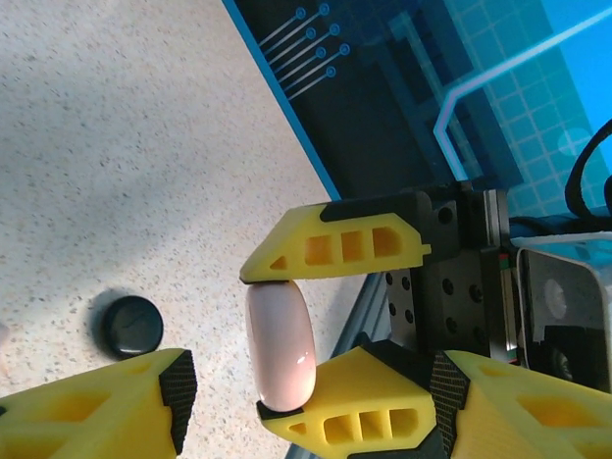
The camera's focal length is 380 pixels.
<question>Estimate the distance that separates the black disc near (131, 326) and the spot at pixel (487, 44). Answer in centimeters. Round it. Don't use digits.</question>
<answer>sixty-one centimetres</answer>
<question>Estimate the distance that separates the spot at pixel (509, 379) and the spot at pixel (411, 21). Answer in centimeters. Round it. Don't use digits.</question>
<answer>sixty-five centimetres</answer>
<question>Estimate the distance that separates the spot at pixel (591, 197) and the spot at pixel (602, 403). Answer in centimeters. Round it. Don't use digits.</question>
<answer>sixty-seven centimetres</answer>
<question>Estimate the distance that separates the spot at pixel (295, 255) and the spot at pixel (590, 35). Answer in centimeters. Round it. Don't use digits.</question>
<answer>sixty-three centimetres</answer>
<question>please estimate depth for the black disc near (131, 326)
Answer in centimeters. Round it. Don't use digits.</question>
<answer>twenty-seven centimetres</answer>
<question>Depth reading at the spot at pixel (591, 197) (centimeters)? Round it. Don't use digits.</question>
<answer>fifty-nine centimetres</answer>
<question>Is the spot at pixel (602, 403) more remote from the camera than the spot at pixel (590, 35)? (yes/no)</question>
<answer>no</answer>
